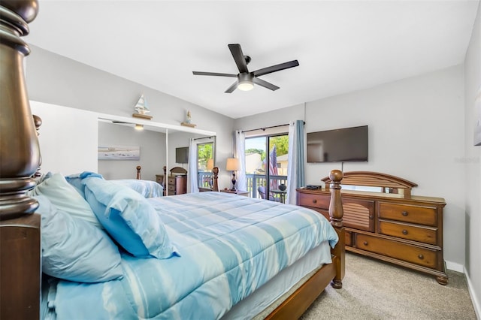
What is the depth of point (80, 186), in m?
1.245
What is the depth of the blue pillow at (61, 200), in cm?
92.3
